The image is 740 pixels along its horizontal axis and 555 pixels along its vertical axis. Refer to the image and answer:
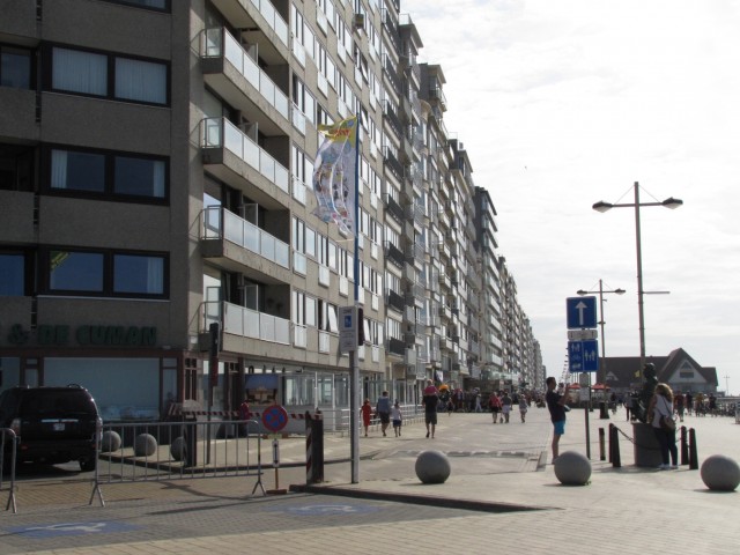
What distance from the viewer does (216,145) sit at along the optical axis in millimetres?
30297

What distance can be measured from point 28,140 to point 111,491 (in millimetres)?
14149

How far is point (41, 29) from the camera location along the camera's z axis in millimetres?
27547

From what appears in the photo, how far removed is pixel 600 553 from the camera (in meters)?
8.79

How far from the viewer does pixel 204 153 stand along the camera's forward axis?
1185 inches

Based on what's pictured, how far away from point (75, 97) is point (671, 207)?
56.1ft

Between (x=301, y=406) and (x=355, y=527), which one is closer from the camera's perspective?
(x=355, y=527)

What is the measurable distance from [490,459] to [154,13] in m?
17.0

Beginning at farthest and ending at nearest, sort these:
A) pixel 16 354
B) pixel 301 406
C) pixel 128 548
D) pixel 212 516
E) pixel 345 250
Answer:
pixel 345 250 > pixel 301 406 > pixel 16 354 > pixel 212 516 > pixel 128 548

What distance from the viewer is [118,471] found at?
19.9m

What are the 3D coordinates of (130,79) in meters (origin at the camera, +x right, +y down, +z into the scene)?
(-7.20, -5.95, 28.89)

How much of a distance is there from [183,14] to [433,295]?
5152 cm

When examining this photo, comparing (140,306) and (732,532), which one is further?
(140,306)

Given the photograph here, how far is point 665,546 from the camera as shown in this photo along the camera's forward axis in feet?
30.2

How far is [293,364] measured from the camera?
39.6 metres

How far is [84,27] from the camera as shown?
28172 millimetres

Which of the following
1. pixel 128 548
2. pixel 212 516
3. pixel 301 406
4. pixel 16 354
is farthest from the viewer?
pixel 301 406

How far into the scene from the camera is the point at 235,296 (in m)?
33.8

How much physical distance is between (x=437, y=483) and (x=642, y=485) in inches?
127

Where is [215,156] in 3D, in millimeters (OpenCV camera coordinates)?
(-4837, -3787, 30156)

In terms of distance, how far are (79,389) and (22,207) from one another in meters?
9.18

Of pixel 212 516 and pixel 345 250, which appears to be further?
pixel 345 250

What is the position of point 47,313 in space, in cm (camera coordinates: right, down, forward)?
(-908, 103, 2712)
